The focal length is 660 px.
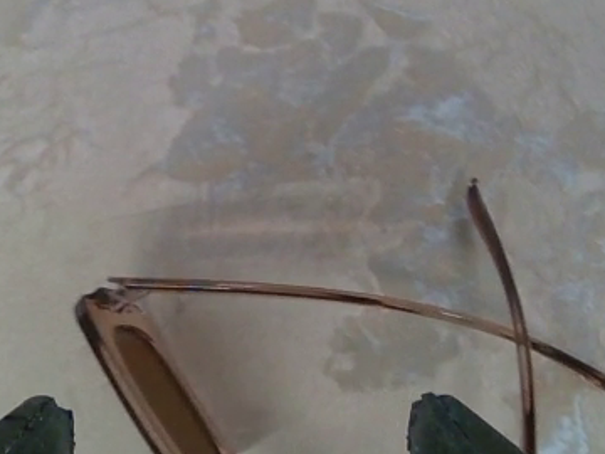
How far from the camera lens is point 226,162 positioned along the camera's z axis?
0.703 feet

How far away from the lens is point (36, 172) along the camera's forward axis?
219 mm

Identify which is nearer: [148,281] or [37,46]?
[148,281]

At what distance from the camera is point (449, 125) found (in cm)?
21.0

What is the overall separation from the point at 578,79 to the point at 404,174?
0.199 feet

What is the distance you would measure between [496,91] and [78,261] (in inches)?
5.68

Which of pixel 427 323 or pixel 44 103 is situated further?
pixel 44 103

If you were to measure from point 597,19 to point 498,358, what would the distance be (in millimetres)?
111

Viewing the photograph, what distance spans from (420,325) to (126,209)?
100 millimetres

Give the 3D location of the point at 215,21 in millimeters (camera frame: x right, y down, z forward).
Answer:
(-30, -72, 226)

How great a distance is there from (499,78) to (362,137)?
0.153 ft

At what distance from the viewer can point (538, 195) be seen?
0.20m

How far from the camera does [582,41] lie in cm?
21.2

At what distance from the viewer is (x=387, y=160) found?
209 mm

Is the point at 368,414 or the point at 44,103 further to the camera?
the point at 44,103

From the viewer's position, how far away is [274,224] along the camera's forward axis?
0.21 m

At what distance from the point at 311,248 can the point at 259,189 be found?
2.5cm

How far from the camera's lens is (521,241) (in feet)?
0.66

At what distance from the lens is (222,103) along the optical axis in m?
0.22

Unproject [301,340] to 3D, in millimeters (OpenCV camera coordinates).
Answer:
(-1, 34, 200)

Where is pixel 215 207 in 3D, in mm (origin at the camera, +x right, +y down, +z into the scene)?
(-28, -6, 211)
